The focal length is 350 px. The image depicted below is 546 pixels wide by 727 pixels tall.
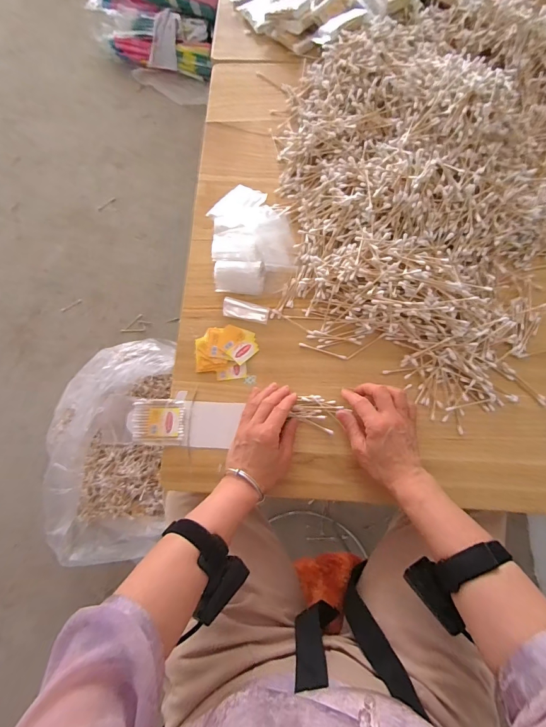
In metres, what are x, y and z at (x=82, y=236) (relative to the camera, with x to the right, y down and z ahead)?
(-0.611, -0.408, 1.137)

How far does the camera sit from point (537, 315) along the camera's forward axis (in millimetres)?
476

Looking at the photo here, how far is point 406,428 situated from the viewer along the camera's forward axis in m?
0.416

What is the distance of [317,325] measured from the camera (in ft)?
1.631

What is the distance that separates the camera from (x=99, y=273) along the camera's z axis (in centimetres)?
110.1

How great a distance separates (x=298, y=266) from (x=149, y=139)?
3.431 ft

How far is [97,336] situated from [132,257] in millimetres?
278

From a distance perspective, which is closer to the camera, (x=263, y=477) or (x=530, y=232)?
(x=263, y=477)

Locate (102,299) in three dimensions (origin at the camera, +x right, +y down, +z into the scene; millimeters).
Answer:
(-524, -197, 1087)

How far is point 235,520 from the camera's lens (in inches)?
15.38

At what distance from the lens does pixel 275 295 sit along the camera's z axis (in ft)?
1.701

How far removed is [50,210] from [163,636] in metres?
1.388

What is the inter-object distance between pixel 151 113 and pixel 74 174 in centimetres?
35.4

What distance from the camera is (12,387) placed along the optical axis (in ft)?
3.549

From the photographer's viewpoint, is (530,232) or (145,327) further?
(145,327)

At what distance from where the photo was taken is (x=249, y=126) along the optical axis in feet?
1.966

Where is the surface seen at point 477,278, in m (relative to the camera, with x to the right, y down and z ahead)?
(0.285, -0.118, 0.492)

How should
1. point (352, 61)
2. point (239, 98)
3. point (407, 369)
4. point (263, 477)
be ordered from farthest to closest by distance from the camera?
point (239, 98), point (352, 61), point (407, 369), point (263, 477)

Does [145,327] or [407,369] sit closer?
[407,369]

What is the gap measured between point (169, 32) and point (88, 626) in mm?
1642

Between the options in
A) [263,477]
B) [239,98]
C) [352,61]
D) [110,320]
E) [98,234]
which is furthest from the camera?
[98,234]

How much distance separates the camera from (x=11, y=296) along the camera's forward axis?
1170 millimetres

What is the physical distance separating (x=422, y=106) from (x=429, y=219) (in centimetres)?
17.2
